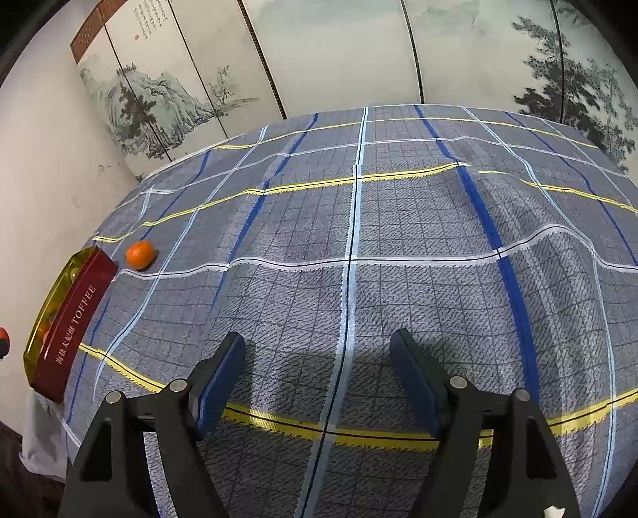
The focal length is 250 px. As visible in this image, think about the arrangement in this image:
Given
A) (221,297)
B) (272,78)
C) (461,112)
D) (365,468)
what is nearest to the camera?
(365,468)

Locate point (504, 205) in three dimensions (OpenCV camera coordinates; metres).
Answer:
(0.137, -0.048, 0.136)

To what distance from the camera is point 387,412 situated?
95 mm

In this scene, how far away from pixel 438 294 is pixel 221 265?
16.8 centimetres

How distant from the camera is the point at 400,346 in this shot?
99 millimetres

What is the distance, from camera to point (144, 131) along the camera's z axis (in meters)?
1.08

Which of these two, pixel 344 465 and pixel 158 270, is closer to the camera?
pixel 344 465

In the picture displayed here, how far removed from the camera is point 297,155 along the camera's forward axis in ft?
1.03

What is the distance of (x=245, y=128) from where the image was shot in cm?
95.2

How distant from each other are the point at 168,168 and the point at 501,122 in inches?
32.34

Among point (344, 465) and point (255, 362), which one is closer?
point (344, 465)

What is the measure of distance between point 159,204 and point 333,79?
2.155 ft

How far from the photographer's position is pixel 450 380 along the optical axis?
0.07 meters

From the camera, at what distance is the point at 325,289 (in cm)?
15.3

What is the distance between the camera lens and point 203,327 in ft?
0.53

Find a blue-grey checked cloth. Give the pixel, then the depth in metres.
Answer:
(399, 239), 0.164 metres

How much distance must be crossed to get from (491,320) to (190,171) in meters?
0.52

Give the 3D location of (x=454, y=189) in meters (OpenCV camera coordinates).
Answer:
(0.115, -0.068, 0.176)
